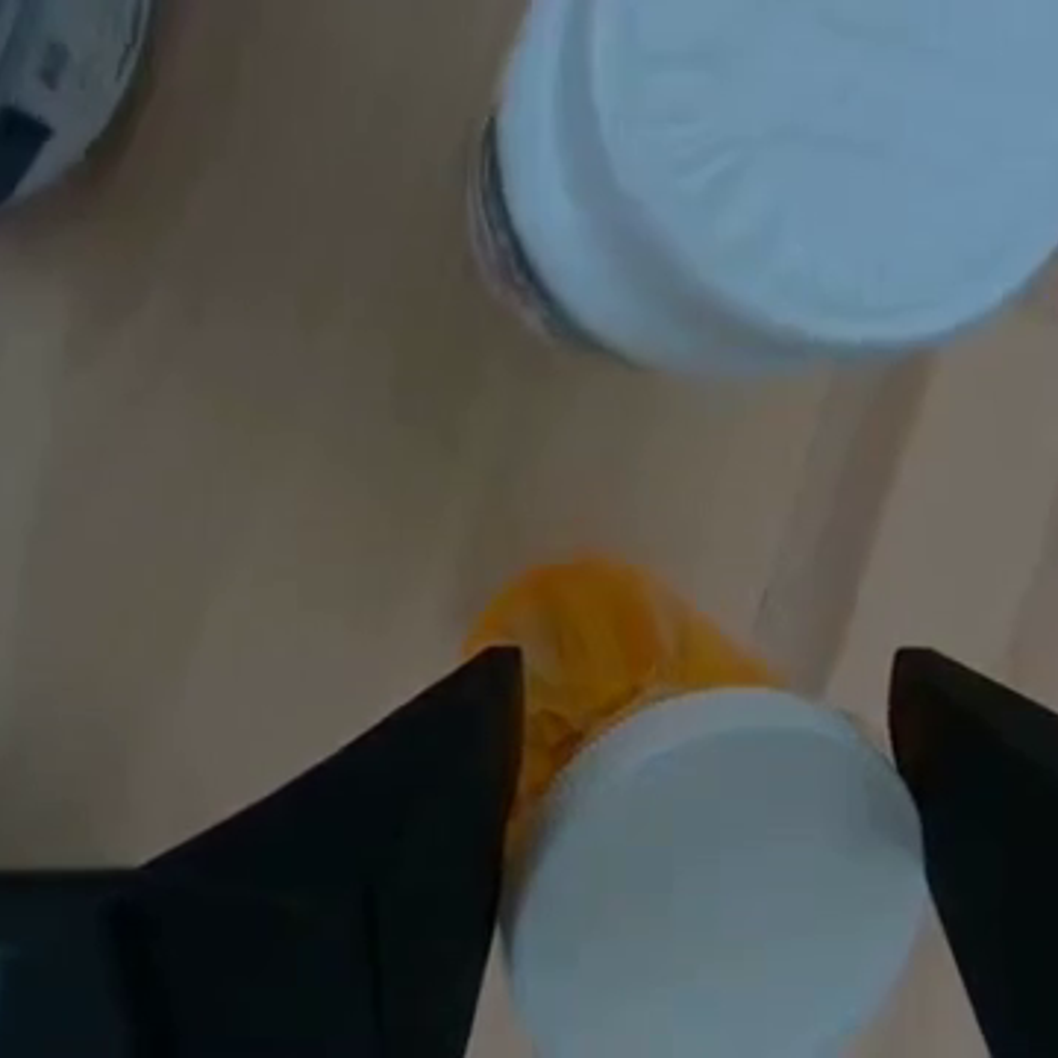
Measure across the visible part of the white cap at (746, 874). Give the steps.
Physical size ≈ 4.1 cm
Edge pixels: (515, 874), (921, 874)
Size in the image = 921 - 515 = 406 px
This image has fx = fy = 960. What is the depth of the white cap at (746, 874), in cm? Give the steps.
Depth = focal length * physical size / size in the image = 960 * 4.1 / 406 = 9.7 cm
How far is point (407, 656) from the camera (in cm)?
16.6
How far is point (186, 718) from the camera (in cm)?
15.9
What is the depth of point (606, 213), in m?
0.074
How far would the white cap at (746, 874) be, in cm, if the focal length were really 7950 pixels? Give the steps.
Depth = focal length * physical size / size in the image = 7950 * 4.1 / 406 = 80.3 cm
